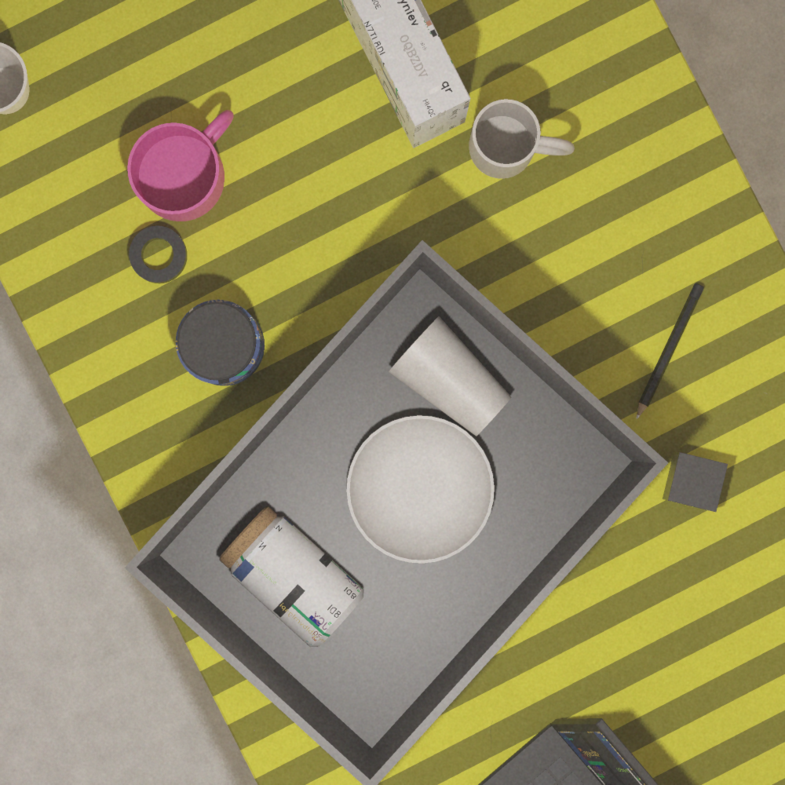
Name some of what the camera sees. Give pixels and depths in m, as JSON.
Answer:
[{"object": "cup", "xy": [451, 377], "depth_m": 2.278}, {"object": "pencil", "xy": [669, 348], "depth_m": 2.340}]

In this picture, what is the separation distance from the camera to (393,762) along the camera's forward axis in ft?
6.963

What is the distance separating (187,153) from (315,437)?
0.311 meters

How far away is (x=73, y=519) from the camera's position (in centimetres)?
302.0

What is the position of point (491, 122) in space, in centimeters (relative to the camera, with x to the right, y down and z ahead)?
(9.9, -27.0, 235.0)

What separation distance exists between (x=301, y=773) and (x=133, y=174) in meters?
0.615

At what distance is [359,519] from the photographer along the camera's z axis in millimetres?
2309

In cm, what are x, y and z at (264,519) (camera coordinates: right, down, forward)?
(-12.4, 12.3, 228.0)

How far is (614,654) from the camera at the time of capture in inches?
92.28

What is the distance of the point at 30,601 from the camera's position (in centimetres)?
301.8

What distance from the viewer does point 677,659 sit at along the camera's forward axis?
234.4cm

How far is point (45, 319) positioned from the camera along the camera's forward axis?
235.0 cm

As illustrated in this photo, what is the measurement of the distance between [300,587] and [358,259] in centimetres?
33.6

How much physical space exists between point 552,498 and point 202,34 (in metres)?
0.580

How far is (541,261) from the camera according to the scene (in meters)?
2.351
